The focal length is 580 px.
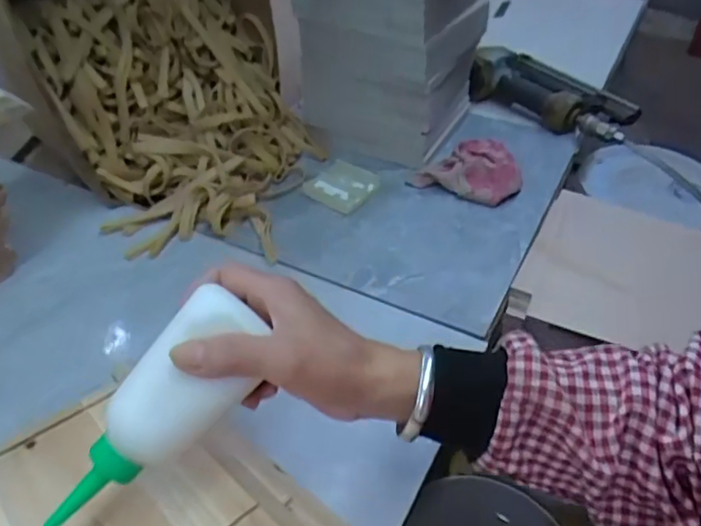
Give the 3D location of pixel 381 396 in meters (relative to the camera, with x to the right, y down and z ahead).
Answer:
(0.018, 0.078, 0.336)

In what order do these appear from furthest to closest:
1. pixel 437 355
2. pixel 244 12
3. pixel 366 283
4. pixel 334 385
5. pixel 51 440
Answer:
pixel 244 12, pixel 366 283, pixel 51 440, pixel 437 355, pixel 334 385

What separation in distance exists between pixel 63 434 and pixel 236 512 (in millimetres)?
145

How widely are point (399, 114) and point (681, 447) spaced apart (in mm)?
500

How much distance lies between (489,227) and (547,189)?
0.358ft

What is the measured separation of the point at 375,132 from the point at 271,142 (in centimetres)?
13.5

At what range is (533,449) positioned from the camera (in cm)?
34.7

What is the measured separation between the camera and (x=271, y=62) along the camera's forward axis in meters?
0.756

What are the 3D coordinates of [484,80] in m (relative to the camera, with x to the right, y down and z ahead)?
(0.191, -0.261, 0.825)

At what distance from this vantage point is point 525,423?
0.339m

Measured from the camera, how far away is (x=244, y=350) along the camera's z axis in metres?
0.308

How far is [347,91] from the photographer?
717 millimetres

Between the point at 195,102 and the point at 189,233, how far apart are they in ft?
0.623

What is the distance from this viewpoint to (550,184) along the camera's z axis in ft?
2.329

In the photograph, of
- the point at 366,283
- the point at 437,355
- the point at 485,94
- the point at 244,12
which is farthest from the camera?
the point at 485,94

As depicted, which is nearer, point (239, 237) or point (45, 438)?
point (45, 438)

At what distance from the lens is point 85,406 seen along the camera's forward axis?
1.420ft

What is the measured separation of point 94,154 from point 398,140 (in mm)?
365

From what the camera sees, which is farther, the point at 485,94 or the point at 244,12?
the point at 485,94

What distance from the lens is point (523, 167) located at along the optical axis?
0.711 meters

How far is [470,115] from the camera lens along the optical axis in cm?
82.5

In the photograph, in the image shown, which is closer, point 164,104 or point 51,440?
point 51,440

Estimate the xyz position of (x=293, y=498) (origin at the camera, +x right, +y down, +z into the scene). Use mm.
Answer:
(-40, 166, 407)
